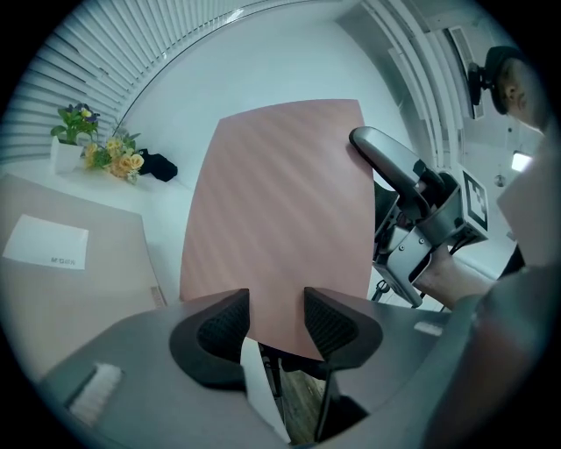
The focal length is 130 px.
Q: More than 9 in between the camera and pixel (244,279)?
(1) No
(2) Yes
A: (1)
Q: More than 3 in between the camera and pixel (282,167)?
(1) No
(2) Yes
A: (2)
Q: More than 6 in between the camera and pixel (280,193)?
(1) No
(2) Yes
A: (1)
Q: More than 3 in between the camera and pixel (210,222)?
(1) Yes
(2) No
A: (1)
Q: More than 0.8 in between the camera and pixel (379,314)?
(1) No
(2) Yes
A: (2)
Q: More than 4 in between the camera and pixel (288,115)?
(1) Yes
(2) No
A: (1)
